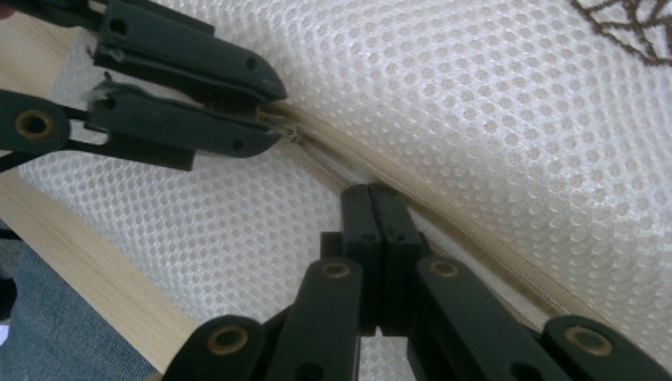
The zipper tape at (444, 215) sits 3.6 inches from the camera.
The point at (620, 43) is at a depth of 3.5 inches.
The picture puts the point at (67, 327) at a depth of 7.1 inches.
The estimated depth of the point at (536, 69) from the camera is 3.6 inches.
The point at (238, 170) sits 4.0 inches from the camera.
